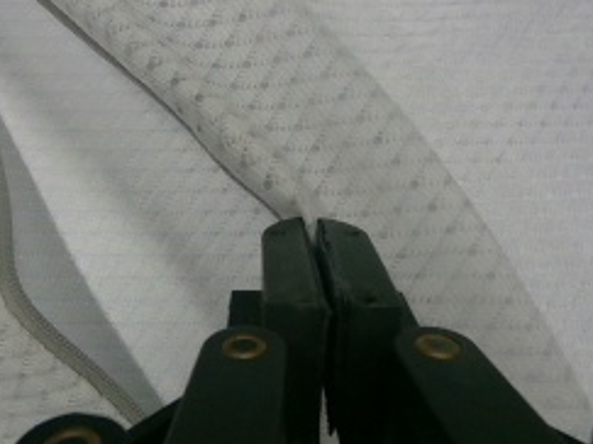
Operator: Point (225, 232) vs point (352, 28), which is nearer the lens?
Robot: point (225, 232)
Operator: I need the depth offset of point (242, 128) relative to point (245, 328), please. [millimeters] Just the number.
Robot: 68
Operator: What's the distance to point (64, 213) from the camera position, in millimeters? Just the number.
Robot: 141
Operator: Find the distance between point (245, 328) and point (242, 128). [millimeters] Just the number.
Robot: 80
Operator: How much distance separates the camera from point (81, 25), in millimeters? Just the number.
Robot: 157
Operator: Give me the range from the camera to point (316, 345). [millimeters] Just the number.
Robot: 80
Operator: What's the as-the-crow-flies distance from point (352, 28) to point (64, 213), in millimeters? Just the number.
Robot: 110
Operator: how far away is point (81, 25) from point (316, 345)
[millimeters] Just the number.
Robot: 129
